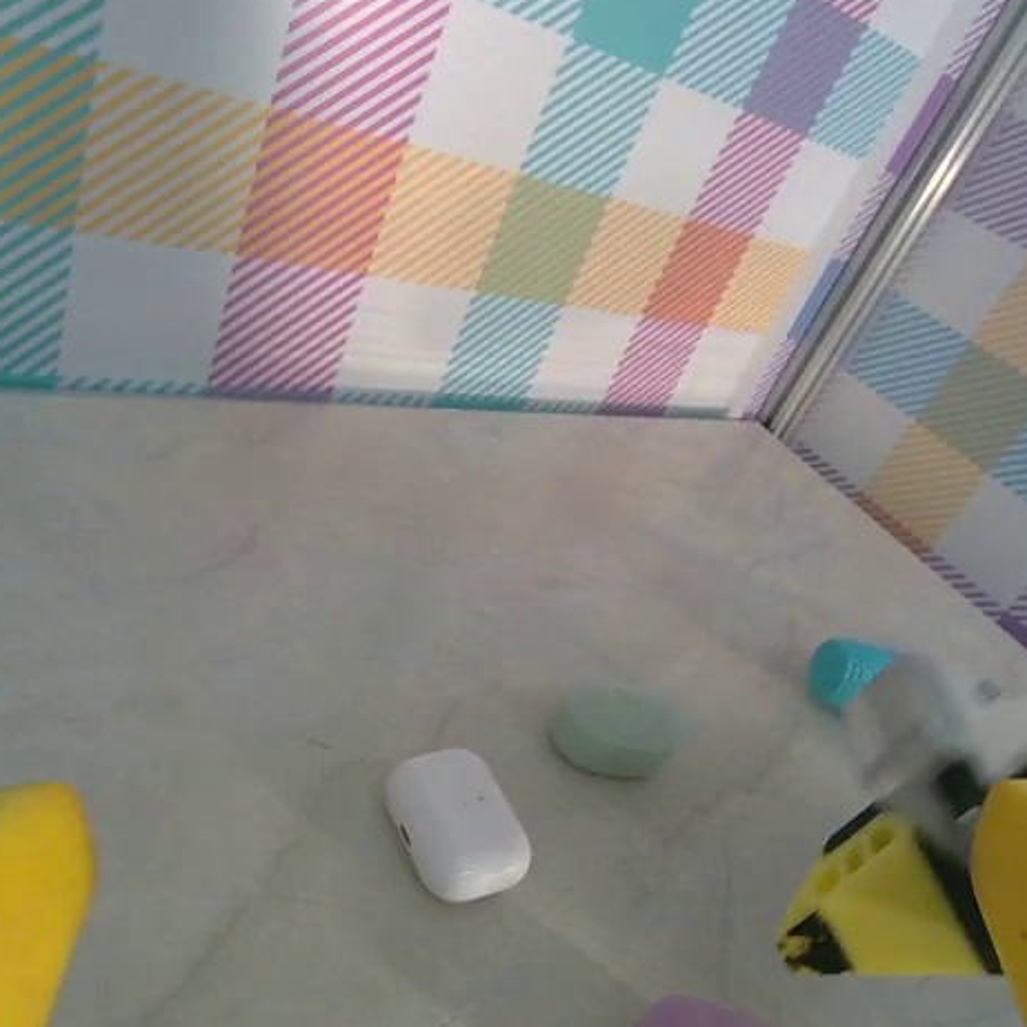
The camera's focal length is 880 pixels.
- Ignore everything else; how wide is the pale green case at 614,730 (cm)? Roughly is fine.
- 6 centimetres
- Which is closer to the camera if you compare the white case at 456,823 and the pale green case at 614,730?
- the white case
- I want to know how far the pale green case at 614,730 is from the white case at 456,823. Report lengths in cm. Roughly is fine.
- 11 centimetres
